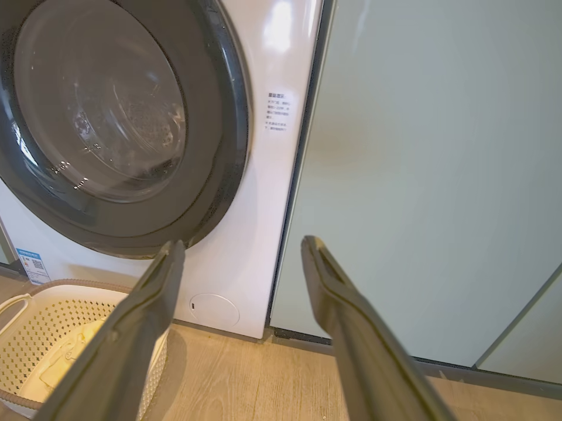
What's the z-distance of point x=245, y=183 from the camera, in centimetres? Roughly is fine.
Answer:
44 cm
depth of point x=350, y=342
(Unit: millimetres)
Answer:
70 mm
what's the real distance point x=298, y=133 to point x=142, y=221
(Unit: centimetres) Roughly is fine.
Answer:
29 cm
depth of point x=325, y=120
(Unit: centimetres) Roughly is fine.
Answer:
38 cm
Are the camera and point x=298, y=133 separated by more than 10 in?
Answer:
yes
